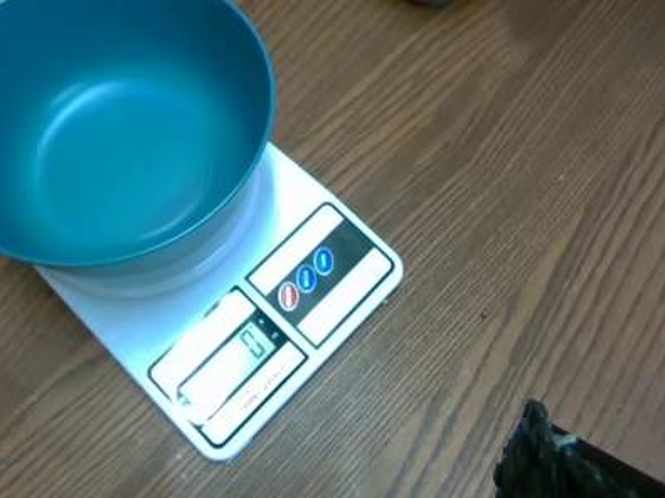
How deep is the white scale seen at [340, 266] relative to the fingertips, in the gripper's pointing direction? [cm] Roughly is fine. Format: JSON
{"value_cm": 20}
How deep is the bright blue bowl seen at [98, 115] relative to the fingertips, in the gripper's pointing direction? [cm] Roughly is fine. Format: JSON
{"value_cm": 26}
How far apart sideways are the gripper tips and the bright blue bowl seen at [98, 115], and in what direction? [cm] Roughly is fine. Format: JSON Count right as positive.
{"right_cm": -9}
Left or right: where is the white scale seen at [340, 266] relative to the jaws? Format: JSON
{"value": "right"}
